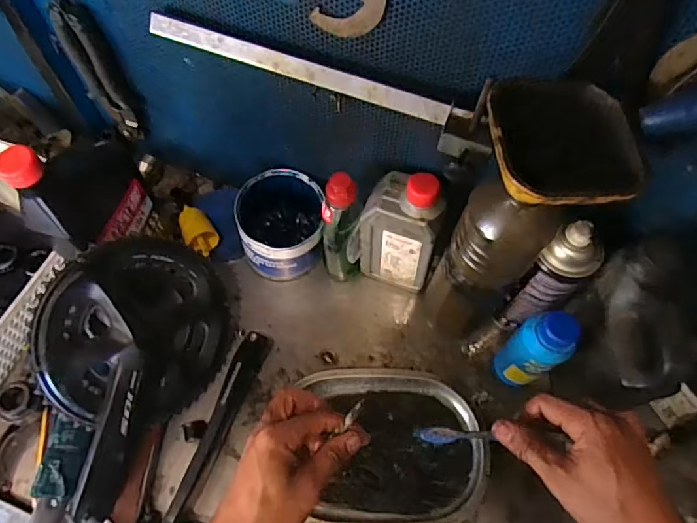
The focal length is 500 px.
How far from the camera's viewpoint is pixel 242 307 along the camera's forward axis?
0.610 metres

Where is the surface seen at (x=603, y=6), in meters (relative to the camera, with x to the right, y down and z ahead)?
(0.153, -0.153, 0.299)

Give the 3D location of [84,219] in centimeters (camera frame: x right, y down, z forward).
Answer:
(-23.9, -3.7, 45.1)

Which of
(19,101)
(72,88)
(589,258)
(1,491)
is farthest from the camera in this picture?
(19,101)

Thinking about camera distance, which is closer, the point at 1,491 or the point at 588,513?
the point at 588,513

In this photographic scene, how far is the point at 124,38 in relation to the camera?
503 millimetres

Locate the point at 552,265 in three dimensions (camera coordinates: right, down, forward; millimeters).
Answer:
(188, 3, 459)

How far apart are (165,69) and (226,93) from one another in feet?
0.230

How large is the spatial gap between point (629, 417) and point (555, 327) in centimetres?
9.2

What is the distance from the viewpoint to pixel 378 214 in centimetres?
49.1

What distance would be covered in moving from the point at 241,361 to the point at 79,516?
0.654 ft

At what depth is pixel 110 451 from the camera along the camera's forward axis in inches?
18.67

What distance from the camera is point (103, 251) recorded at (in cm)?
47.2

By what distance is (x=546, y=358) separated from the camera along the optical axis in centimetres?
45.1

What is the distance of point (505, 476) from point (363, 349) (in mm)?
199

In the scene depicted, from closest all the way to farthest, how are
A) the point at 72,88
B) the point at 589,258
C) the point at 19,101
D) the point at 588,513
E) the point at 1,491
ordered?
the point at 588,513, the point at 589,258, the point at 1,491, the point at 72,88, the point at 19,101

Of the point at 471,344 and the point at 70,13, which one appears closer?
the point at 70,13

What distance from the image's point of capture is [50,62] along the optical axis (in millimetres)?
565

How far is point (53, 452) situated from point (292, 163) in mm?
383

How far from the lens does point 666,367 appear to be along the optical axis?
389 mm

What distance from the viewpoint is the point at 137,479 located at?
49.5 cm

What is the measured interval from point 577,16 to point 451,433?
1.062ft

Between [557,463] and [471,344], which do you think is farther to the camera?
[471,344]
